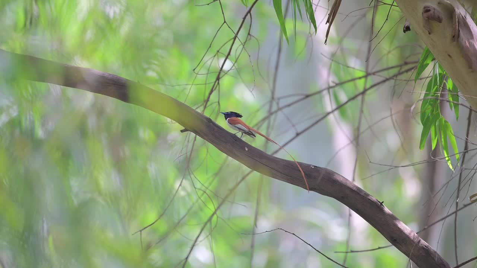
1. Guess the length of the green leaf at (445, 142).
0.14 metres.
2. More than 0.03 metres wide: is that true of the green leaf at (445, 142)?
Nope.
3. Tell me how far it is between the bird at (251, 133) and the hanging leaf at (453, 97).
0.53 metres.
